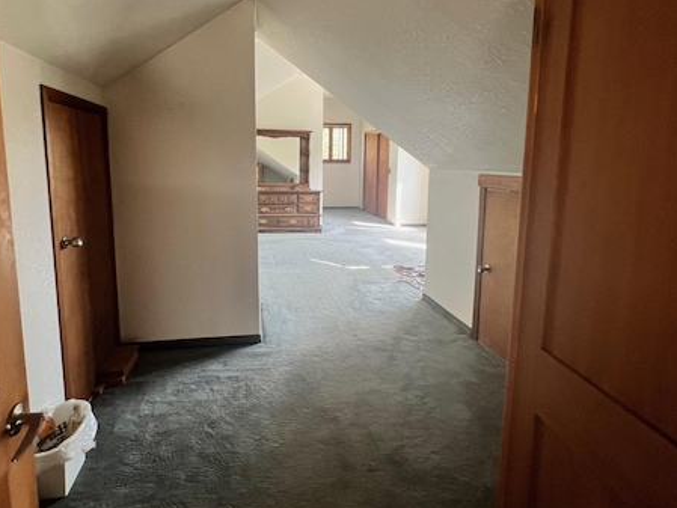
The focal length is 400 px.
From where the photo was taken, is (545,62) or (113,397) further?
(113,397)

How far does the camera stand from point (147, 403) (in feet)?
7.49

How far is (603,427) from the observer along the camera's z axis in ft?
3.01

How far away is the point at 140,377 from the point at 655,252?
267 centimetres

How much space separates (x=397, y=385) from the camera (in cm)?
261

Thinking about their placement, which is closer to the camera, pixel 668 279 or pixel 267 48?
pixel 668 279

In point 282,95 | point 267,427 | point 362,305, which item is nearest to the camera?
point 267,427

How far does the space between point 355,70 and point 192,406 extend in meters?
2.34

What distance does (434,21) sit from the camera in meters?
1.58

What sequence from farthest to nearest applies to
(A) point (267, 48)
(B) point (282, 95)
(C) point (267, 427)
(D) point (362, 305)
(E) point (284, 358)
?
(B) point (282, 95) > (A) point (267, 48) > (D) point (362, 305) > (E) point (284, 358) > (C) point (267, 427)

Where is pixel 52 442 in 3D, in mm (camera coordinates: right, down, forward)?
(-1225, 790, 1687)

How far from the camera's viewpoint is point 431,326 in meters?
3.51

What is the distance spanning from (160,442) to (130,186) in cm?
160

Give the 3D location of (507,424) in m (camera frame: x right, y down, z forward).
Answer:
(0.50, 0.50, 1.30)

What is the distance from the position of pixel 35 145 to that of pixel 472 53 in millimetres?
1918

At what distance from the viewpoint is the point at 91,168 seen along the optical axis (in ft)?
7.30

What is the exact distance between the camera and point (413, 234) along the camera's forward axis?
7.53 metres

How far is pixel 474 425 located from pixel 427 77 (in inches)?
73.3

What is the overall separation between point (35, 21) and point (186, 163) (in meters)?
1.34

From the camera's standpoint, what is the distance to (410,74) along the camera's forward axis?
2.14 metres

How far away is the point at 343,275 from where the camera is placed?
4785mm

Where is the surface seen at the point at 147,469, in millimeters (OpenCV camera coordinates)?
(-862, 946, 1814)

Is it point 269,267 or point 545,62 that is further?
point 269,267
